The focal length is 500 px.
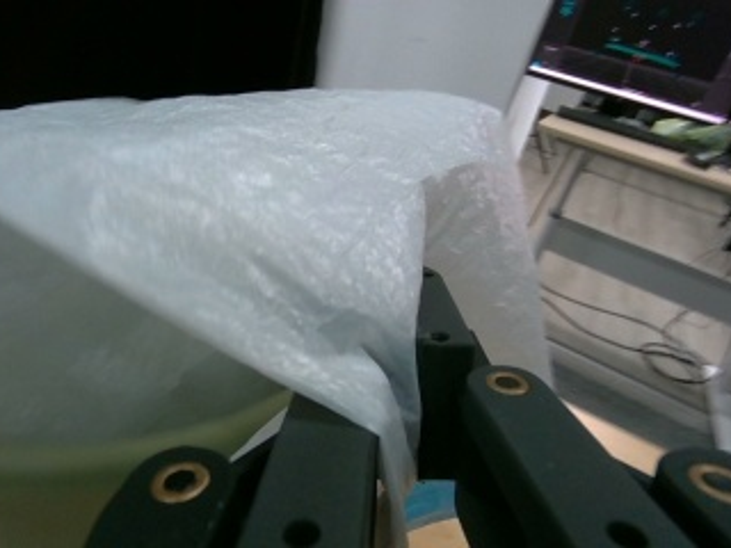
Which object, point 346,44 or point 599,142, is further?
point 346,44

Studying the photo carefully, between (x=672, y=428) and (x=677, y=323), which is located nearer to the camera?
(x=672, y=428)

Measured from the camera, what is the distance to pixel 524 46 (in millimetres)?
1545

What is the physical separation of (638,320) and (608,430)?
1.809 metres

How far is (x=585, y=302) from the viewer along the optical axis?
2.120m

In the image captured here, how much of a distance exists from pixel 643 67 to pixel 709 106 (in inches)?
8.92

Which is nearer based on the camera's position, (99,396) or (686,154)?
(99,396)

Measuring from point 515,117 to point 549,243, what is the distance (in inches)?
18.33

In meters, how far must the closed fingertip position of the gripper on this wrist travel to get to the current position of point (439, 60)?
1.711

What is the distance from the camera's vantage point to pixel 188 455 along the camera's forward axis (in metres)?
0.057

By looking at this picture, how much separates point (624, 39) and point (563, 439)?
5.845ft

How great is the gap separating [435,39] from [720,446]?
1527 mm

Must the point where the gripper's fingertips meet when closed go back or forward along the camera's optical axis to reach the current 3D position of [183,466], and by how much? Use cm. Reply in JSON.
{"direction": "back", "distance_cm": 5.7}

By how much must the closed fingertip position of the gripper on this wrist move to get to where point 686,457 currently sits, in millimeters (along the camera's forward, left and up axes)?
(-54, -33, -13)

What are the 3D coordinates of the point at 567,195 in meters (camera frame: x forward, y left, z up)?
(1.732, -0.695, 0.272)

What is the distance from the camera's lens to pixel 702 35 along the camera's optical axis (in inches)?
56.84

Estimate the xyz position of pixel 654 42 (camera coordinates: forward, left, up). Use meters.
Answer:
(1.486, -0.852, 0.685)

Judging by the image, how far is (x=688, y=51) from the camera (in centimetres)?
147.0

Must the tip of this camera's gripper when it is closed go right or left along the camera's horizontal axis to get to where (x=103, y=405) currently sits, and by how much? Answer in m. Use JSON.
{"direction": "left", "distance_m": 0.068}

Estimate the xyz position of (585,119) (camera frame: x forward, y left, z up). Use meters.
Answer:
(1.501, -0.657, 0.461)

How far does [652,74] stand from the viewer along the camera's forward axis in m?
1.521

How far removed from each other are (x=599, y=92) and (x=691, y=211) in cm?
271.5

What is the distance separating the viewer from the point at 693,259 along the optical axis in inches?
112.60

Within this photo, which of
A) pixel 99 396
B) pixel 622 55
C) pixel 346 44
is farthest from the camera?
pixel 346 44

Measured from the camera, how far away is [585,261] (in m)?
1.797

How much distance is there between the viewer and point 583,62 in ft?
5.125

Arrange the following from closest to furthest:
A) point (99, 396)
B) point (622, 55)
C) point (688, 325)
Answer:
point (99, 396) < point (622, 55) < point (688, 325)
